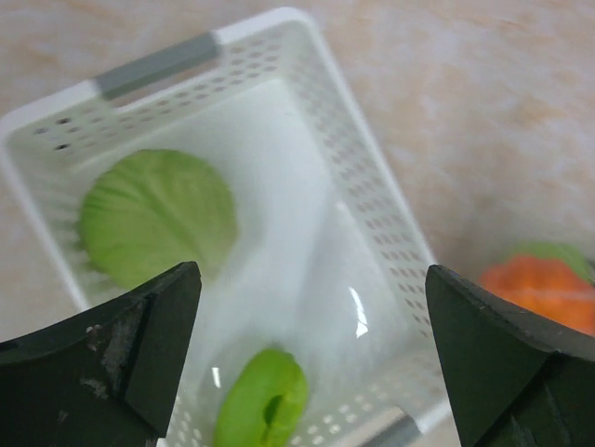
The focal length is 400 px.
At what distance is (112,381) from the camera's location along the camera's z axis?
0.288ft

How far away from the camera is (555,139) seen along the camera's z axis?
1.315 feet

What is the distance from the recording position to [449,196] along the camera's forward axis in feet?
1.226

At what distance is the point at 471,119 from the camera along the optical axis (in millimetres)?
384

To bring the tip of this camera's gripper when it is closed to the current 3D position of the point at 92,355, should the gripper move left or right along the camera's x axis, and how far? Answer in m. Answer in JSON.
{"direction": "left", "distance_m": 0.045}

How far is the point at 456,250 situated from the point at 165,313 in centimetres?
31.5

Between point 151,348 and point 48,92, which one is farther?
point 48,92

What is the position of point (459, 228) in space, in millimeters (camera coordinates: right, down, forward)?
(153, 5, 373)

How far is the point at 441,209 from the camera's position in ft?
1.218

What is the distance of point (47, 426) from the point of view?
0.068 meters

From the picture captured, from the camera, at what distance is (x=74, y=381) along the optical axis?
7.4cm

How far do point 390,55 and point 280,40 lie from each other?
0.445 feet

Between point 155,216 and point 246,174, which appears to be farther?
point 246,174

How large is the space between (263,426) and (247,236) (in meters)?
0.142

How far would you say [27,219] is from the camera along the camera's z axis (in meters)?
0.305

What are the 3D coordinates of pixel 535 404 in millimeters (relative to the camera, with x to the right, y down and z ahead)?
(45, 34, 74)

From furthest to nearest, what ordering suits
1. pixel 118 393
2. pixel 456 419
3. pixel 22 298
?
1. pixel 22 298
2. pixel 456 419
3. pixel 118 393

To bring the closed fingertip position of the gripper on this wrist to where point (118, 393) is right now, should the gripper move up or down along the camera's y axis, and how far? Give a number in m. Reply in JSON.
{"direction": "down", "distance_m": 0.019}

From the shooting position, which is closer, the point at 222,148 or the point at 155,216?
the point at 155,216

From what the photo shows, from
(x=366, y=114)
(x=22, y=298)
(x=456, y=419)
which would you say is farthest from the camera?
(x=366, y=114)

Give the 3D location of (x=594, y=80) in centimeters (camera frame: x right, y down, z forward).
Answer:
(31.8, -15.3, 41.6)

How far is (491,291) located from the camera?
28.6 centimetres

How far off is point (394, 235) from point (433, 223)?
86mm

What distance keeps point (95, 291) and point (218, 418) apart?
0.399 ft

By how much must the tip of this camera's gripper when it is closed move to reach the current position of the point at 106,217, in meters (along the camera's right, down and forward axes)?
(-0.117, -0.023, 0.091)

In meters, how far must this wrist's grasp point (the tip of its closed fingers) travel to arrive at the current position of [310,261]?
0.194

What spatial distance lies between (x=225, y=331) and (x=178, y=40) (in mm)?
242
